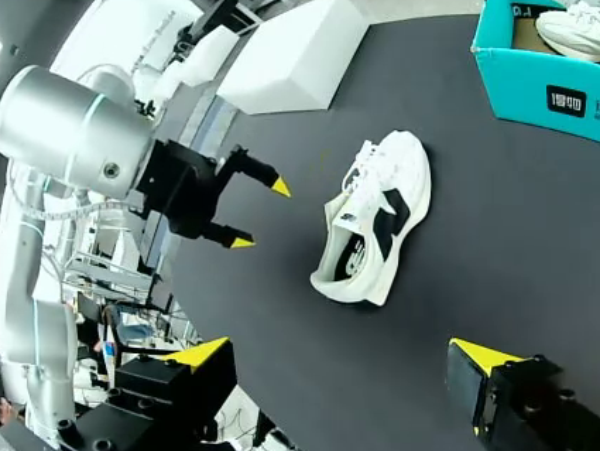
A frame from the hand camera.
Prompt: quick one: does the white sneaker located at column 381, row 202 move right or left to get to the white shoebox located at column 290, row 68? Return JSON.
Response: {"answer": "left"}

Prompt: Is the white sneaker too wide to fit in a gripper that opens to 0.05 metres? Return JSON.
Response: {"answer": true}

Prompt: Which way, up or down in the image, would the white sneaker have to slide to end up at the white shoebox? Return JSON.
Response: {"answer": "up"}

